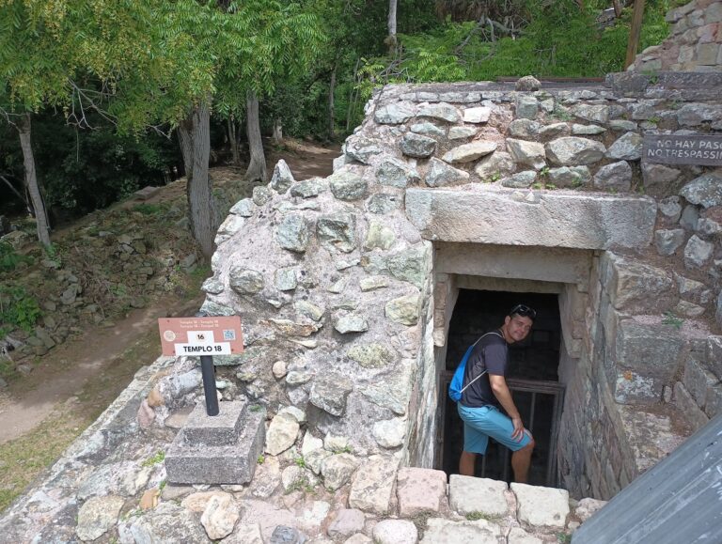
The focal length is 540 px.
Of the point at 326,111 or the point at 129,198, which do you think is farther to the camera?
the point at 326,111

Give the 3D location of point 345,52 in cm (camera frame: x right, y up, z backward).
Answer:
(-47, 665, -1628)

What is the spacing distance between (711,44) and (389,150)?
4205 millimetres

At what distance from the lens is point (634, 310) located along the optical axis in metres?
3.29

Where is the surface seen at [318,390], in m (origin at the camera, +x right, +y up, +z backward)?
(-0.23, -0.64, -2.91)

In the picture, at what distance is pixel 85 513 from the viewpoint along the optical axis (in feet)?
8.15

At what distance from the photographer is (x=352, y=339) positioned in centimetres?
314

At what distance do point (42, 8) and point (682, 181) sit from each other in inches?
189

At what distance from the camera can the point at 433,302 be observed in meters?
4.32

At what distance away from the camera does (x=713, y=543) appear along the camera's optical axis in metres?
1.48

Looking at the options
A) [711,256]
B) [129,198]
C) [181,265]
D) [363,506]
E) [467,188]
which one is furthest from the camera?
[129,198]

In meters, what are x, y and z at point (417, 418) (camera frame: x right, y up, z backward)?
(0.38, -0.99, -3.62)

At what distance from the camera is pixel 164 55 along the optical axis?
18.3 feet

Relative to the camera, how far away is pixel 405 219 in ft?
12.3

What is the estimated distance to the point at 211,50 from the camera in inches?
264

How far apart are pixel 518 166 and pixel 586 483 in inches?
91.9

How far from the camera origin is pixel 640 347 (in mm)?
3117

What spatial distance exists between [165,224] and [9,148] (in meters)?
3.44

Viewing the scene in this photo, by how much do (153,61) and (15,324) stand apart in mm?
4349

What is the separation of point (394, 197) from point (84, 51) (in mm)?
3050

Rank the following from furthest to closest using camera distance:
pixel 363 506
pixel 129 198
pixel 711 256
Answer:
pixel 129 198 > pixel 711 256 > pixel 363 506

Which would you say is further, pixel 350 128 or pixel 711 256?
pixel 350 128

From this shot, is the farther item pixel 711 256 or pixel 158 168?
pixel 158 168
